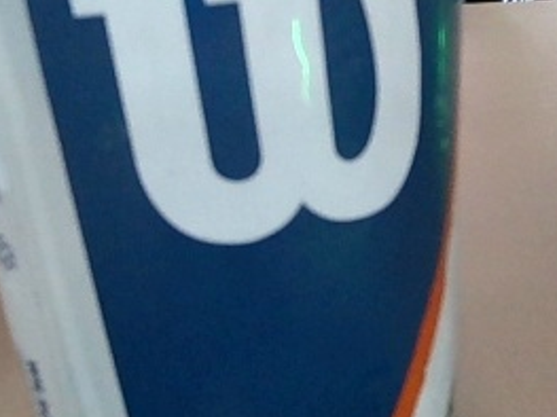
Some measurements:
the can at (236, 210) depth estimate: 9 centimetres
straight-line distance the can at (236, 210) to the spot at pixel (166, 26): 2 centimetres
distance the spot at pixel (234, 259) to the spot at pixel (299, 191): 1 centimetre
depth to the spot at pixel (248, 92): 8 centimetres
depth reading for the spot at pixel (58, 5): 8 centimetres
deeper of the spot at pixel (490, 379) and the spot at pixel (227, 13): The spot at pixel (490, 379)
